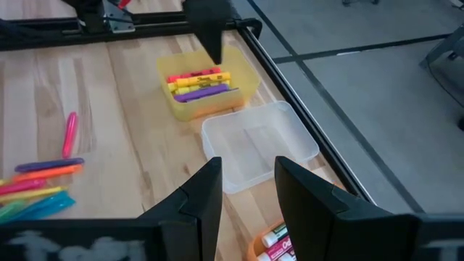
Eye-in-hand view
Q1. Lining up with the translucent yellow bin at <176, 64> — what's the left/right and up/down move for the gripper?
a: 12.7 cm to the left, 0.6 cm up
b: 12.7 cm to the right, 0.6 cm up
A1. a

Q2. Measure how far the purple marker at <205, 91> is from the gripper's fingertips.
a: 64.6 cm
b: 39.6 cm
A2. b

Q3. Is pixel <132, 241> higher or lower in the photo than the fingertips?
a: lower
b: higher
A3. a

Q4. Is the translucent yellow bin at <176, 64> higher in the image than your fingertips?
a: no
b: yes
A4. b

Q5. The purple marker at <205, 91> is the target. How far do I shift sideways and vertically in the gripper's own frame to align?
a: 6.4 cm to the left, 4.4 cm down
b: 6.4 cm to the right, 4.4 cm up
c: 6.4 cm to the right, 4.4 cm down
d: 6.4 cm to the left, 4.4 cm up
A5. a

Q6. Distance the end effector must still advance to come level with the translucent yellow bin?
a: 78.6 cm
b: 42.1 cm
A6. b

